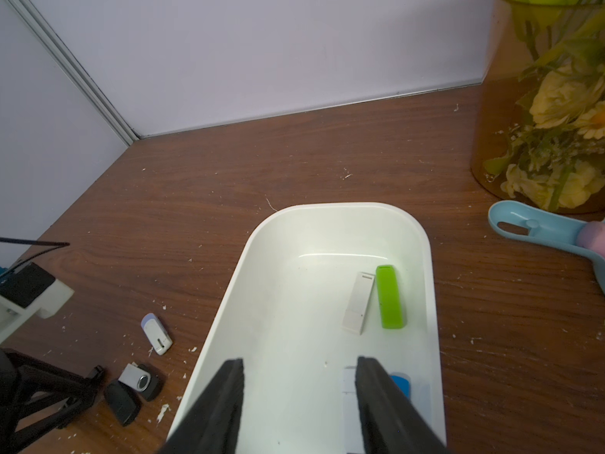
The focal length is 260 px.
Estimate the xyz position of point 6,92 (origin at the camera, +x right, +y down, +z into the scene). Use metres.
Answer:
(-0.656, -0.277, 0.539)

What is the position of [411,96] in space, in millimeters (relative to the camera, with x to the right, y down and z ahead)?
(195, -220, 479)

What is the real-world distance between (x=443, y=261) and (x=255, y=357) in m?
0.21

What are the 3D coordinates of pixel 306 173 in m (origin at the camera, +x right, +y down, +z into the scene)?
(0.007, -0.081, 0.425)

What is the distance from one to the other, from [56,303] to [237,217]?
0.23 metres

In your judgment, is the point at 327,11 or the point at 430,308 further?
the point at 327,11

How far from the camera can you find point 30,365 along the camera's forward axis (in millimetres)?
245

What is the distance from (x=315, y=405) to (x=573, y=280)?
0.771 feet

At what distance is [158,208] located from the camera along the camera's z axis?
49.9 cm

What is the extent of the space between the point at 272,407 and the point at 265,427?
1.4cm

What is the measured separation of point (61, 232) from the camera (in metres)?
0.56

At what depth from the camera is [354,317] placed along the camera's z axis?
24.7 centimetres

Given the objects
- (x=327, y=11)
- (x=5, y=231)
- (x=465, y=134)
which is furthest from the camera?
(x=5, y=231)

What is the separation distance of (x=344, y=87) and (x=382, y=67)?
73 mm

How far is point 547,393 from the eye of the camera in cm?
18.9

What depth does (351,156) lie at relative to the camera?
42.1cm

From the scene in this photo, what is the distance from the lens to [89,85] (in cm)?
66.1

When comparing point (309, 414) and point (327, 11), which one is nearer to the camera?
point (309, 414)

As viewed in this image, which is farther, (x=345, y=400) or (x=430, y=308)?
(x=345, y=400)

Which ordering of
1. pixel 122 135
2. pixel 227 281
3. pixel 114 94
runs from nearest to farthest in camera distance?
pixel 227 281
pixel 114 94
pixel 122 135

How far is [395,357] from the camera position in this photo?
0.729 ft

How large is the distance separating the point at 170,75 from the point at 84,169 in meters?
0.35

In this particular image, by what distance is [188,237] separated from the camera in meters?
0.41
